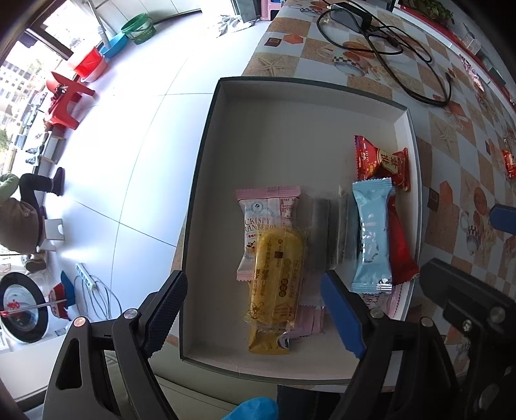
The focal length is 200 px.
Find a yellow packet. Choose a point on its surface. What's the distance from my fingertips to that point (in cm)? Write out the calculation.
Where the fingertips would meet: pixel (253, 271), depth ~ 13.1 cm
Yellow packet: pixel (276, 282), depth ~ 14.0 cm
Forward = object depth - fingertip depth = 14.0 - 13.1 = 0.9 cm
Right of the fingertips ~ 1.7 cm
Down from the fingertips ~ 1.1 cm
Distance = sqrt(forward**2 + right**2 + down**2) = sqrt(0.9**2 + 1.7**2 + 1.1**2) = 2.2 cm
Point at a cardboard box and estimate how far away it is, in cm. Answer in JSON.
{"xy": [271, 131], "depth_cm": 18.1}
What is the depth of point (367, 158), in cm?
14.8
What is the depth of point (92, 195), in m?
0.868
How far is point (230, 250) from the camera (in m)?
0.178
